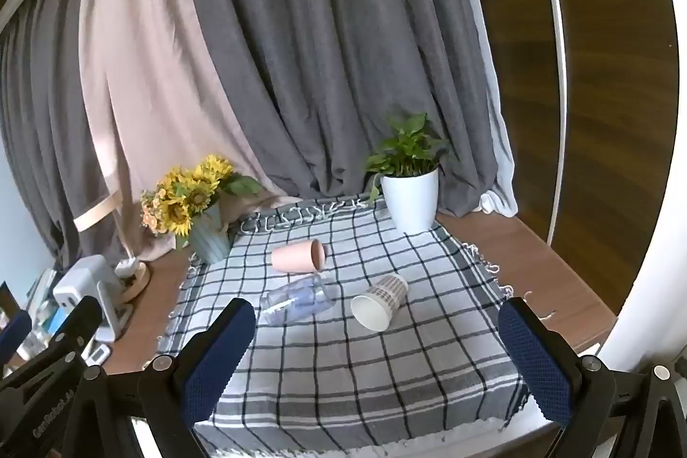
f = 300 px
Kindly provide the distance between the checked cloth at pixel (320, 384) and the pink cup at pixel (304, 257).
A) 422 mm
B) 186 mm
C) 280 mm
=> C
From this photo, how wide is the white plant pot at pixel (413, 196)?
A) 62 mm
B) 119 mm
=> B
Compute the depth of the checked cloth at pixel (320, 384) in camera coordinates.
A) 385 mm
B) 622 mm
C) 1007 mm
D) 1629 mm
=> A
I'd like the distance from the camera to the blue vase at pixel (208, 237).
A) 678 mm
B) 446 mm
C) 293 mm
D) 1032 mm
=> A
